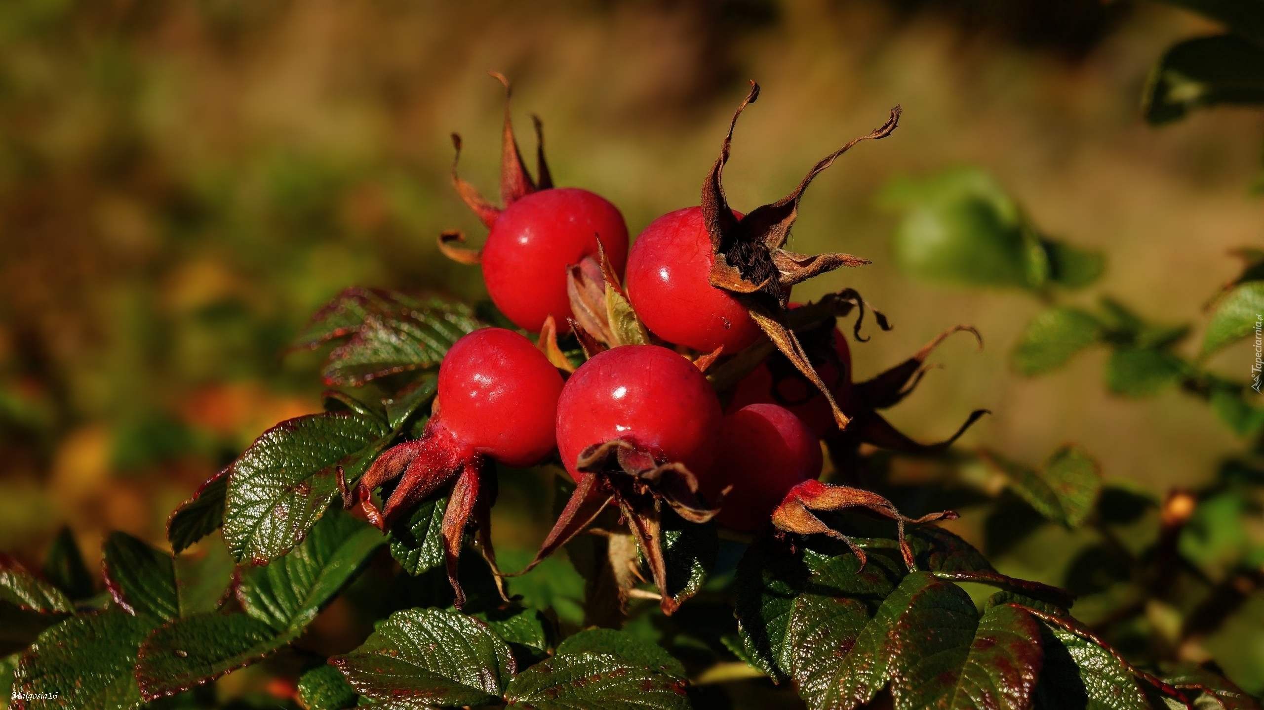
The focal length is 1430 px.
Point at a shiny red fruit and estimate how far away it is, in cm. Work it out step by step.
Location: (640, 408)
Edge pixels: (559, 400), (721, 415)
Apparent size = √((721 - 559)² + (415 - 400)²) = 163 px
True size ≈ 2.0 cm
Distance from the camera = focal length × true size / apparent size = 1430 × 2.0 / 163 = 17.5 cm
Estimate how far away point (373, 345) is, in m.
0.229
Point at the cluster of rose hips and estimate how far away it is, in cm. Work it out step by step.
Location: (646, 368)
Edge pixels: (439, 373), (924, 358)
Apparent size = √((924 - 439)² + (373 - 358)²) = 485 px
True size ≈ 6.5 cm
Distance from the camera = focal length × true size / apparent size = 1430 × 6.5 / 485 = 19.2 cm
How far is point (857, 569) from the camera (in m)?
0.188
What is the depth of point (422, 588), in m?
0.230
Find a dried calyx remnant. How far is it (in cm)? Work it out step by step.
Location: (768, 253)
Edge pixels: (757, 84), (841, 425)
Apparent size = √((841 - 757)² + (425 - 84)²) = 351 px
True size ≈ 4.6 cm
Distance from the camera = focal length × true size / apparent size = 1430 × 4.6 / 351 = 18.7 cm
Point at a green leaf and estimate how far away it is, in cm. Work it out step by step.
Location: (263, 607)
Edge pixels: (142, 689), (377, 532)
Apparent size = √((377 - 142)² + (689 - 532)²) = 283 px
True size ≈ 4.2 cm
Distance from the camera = focal length × true size / apparent size = 1430 × 4.2 / 283 = 21.2 cm
